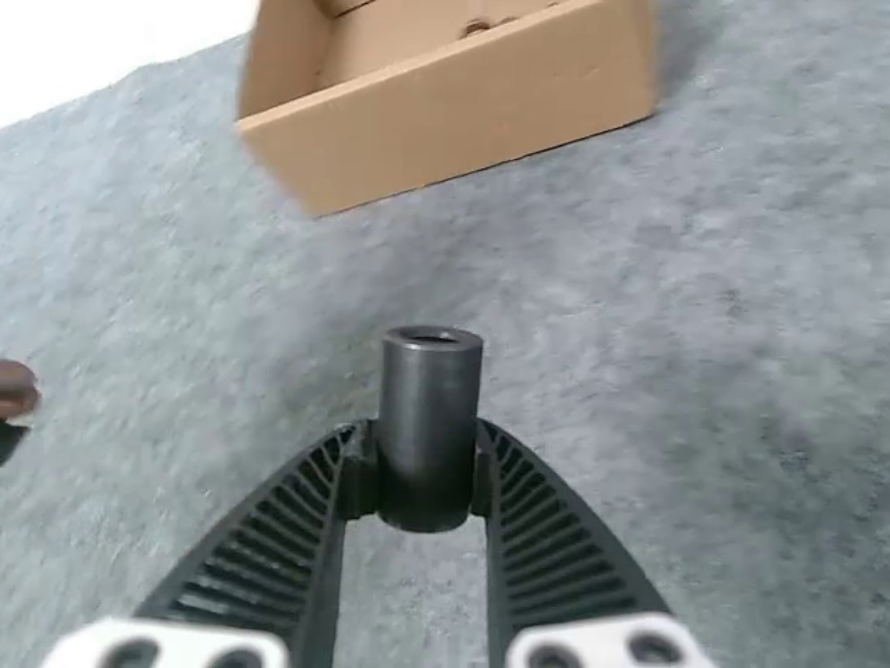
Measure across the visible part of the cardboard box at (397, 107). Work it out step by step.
Physical size ≈ 19.8 cm
Opposite edges: (239, 107), (654, 107)
Size in the image = 654 - 239 = 415 px
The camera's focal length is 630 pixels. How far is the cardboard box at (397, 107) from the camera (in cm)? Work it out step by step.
Depth = focal length × physical size / size in the image = 630 × 19.8 / 415 = 30.1 cm
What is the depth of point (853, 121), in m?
0.254
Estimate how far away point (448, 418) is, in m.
0.115
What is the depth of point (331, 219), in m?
0.339
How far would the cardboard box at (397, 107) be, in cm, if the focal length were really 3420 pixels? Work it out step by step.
Depth = focal length × physical size / size in the image = 3420 × 19.8 / 415 = 163.2 cm
